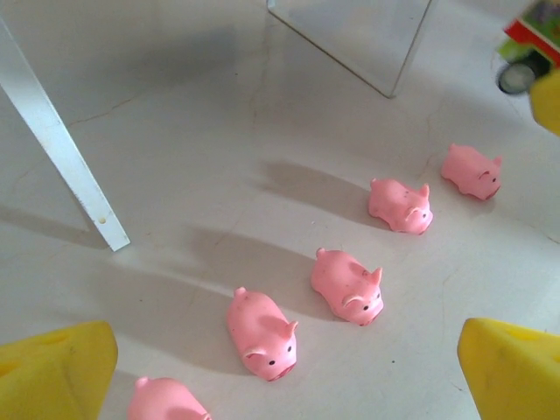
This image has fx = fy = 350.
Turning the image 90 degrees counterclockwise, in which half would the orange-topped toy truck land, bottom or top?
top
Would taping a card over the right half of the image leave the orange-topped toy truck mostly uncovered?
no
